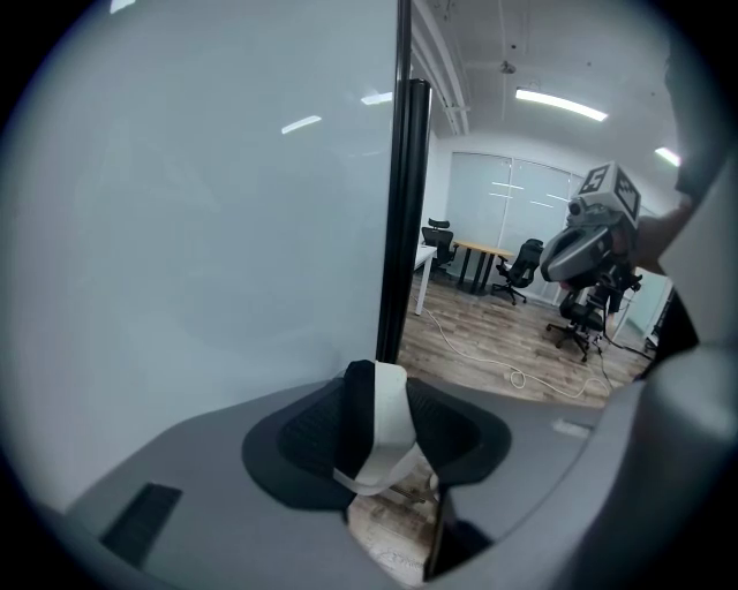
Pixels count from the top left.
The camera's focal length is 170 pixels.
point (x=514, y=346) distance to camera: 1.510 m
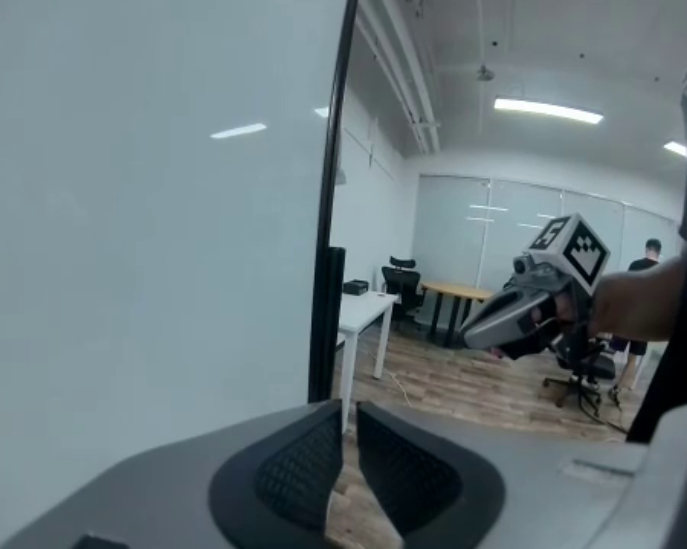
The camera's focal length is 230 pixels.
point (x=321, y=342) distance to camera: 0.248 m
